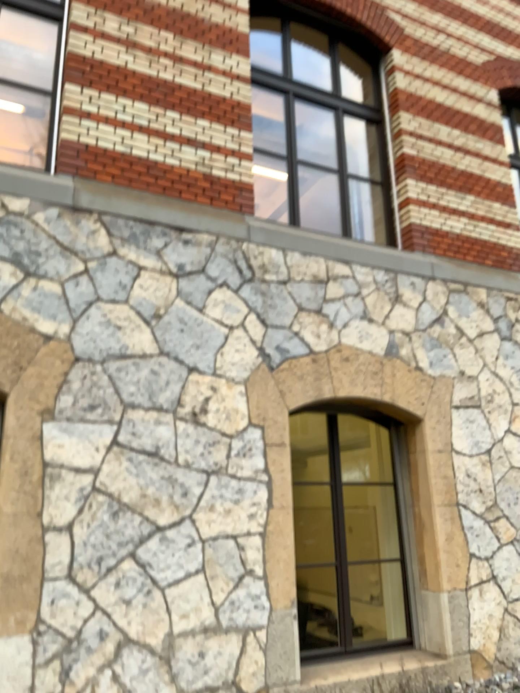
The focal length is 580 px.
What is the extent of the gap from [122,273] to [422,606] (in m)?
3.54

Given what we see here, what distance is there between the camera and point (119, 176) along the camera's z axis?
4375 mm

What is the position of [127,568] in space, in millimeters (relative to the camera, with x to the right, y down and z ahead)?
(-811, 1414, 3568)

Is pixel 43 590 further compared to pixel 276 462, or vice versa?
pixel 276 462

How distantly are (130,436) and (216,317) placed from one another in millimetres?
1097

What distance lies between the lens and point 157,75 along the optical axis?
15.7 ft

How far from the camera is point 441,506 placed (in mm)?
4719

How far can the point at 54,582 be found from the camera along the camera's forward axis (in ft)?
11.1

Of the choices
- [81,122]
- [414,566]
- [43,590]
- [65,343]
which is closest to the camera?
[43,590]

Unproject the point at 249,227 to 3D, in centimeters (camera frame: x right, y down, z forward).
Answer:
(-8, -90, 469)

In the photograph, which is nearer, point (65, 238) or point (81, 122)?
point (65, 238)

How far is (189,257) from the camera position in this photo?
4.34 m

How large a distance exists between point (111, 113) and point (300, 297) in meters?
2.08

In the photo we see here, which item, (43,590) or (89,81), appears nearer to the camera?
(43,590)

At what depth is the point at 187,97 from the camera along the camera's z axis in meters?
4.86

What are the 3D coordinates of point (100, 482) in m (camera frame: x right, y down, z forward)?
(-0.99, 0.89, 3.62)

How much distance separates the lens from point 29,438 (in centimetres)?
351

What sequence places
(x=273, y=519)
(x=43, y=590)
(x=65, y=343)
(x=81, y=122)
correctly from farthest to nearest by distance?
1. (x=81, y=122)
2. (x=273, y=519)
3. (x=65, y=343)
4. (x=43, y=590)

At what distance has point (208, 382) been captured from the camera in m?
4.16

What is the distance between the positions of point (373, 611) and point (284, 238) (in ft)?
10.4

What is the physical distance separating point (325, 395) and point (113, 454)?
171 centimetres

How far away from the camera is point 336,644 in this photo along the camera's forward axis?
459cm

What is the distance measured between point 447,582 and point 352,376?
1.78 metres
